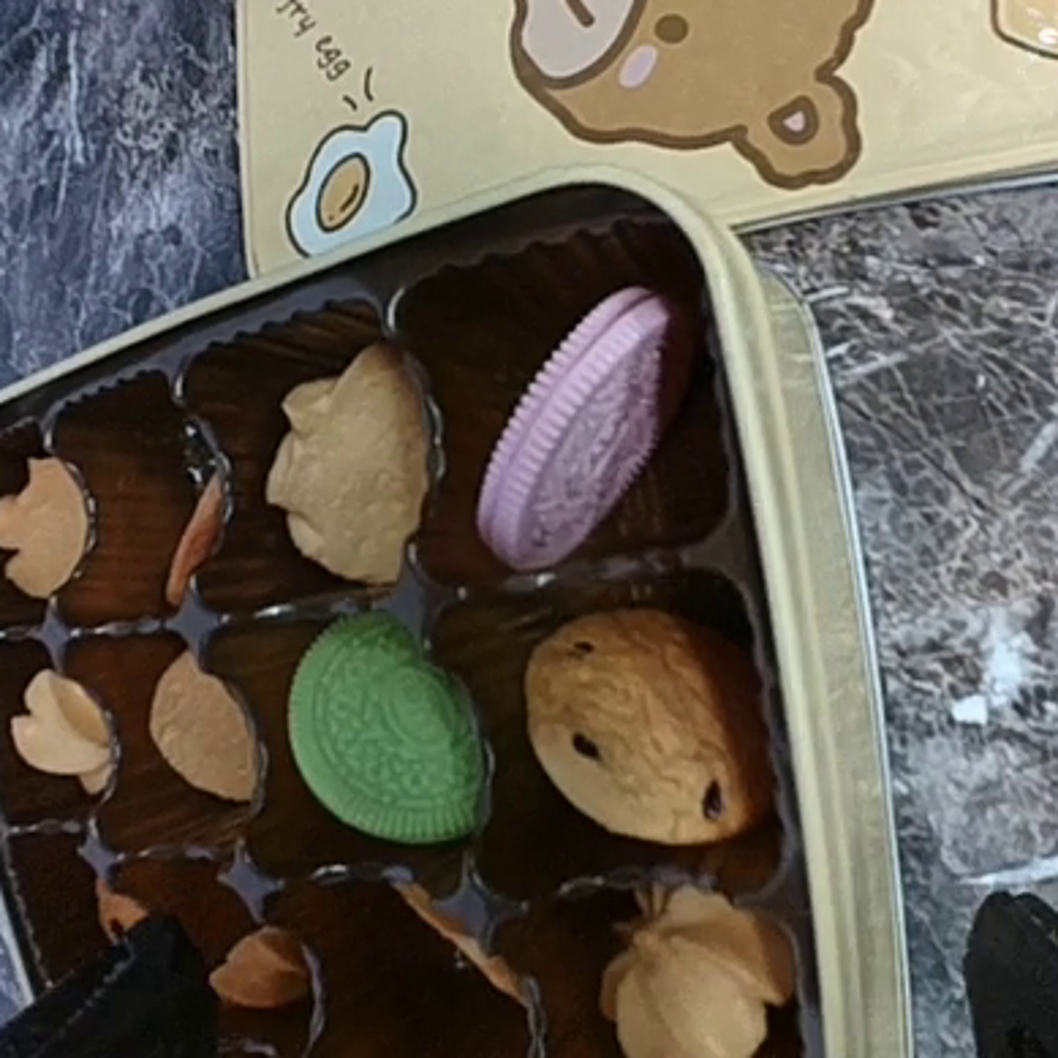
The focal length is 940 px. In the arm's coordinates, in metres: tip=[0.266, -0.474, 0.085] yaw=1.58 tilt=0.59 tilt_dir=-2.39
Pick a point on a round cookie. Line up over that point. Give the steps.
Round cookie: at (645, 727)
Where the gripper would land: (671, 882)
Gap right in the picture ~ -0.005 m
Gap up in the picture ~ 0.021 m
Picture right, in the arm's axes = (cos(yaw), sin(yaw)) = (cos(1.58), sin(1.58)) = (-0.009, 1.000)
Picture up, in the arm's axes = (-sin(yaw), cos(yaw)) = (-1.000, -0.009)
Move = gap right * picture right + gap up * picture up = -0.005 * (-0.009, 1.000) + 0.021 * (-1.000, -0.009) = (-0.021, -0.005) m
Target = tip + move = (0.266, -0.474) + (-0.021, -0.005) = (0.245, -0.479) m
Distance to move = sqrt((-0.021)**2 + (-0.005)**2) = 0.022 m
Lined up before moving (within 0.02 m)? 0.022 >= 0.02, so no
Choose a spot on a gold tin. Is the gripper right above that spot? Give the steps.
Gold tin: at (164, 409)
Where the gripper would land: (671, 882)
Gap right in the picture ~ -0.091 m
Gap up in the picture ~ 0.067 m
Picture right, in the arm's axes = (cos(yaw), sin(yaw)) = (cos(1.58), sin(1.58)) = (-0.009, 1.000)
Picture up, in the arm's axes = (-sin(yaw), cos(yaw)) = (-1.000, -0.009)
Move = gap right * picture right + gap up * picture up = -0.091 * (-0.009, 1.000) + 0.067 * (-1.000, -0.009) = (-0.066, -0.092) m
Target = tip + move = (0.266, -0.474) + (-0.066, -0.092) = (0.200, -0.566) m
Distance to move = sqrt((-0.066)**2 + (-0.092)**2) = 0.113 m
Lined up (within 0.02 m)? 0.113 >= 0.02, so no
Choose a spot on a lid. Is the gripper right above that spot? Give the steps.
Lid: at (773, 14)
Where the gripper would land: (671, 882)
Gap right in the picture ~ 0.010 m
Gap up in the picture ~ 0.130 m
Picture right, in the arm's axes = (cos(yaw), sin(yaw)) = (cos(1.58), sin(1.58)) = (-0.009, 1.000)
Picture up, in the arm's axes = (-sin(yaw), cos(yaw)) = (-1.000, -0.009)
Move = gap right * picture right + gap up * picture up = 0.010 * (-0.009, 1.000) + 0.130 * (-1.000, -0.009) = (-0.130, 0.009) m
Target = tip + move = (0.266, -0.474) + (-0.130, 0.009) = (0.136, -0.465) m
Distance to move = sqrt((-0.130)**2 + 0.009**2) = 0.130 m
Lined up (within 0.02 m)? 0.130 >= 0.02, so no
